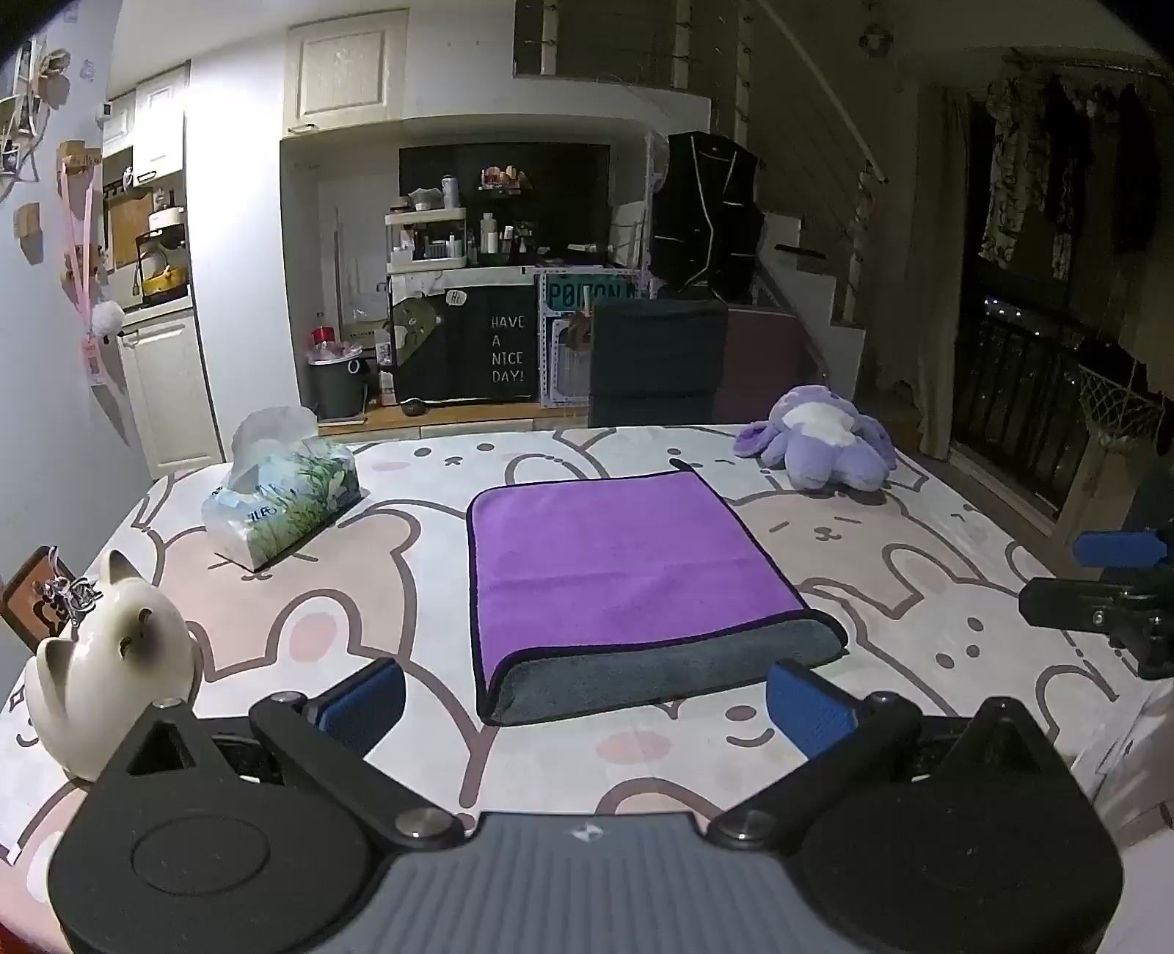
To place the white cat figurine at the purple plush toy, the robot would have to move it horizontally to the right in the image.
In this picture, the grey underside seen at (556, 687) is positioned, with respect to the white cat figurine, to the right.
With the white cat figurine as reference, camera depth of the purple plush toy: farther.
